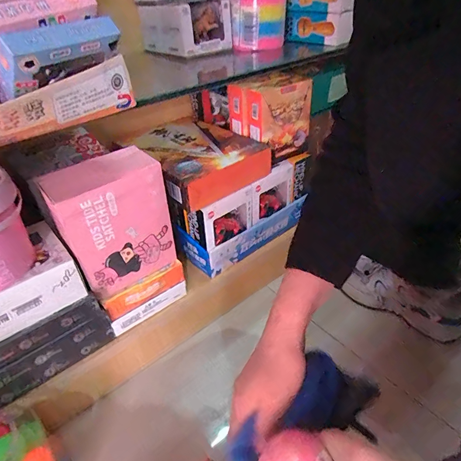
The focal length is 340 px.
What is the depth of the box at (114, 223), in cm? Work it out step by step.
Opposite edges: (89, 159), (133, 286)
Actual size ≈ 19.5 cm
Size in the image = √((133 - 89)² + (286 - 159)²) = 134 px
Distance = focal length · actual size / size in the image = 340 · 19.5 / 134 = 49.5 cm
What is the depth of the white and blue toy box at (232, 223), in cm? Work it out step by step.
Opposite edges: (177, 240), (306, 168)
Actual size ≈ 29.5 cm
Size in the image = √((306 - 177)² + (240 - 168)²) = 148 px
Distance = focal length · actual size / size in the image = 340 · 29.5 / 148 = 67.8 cm
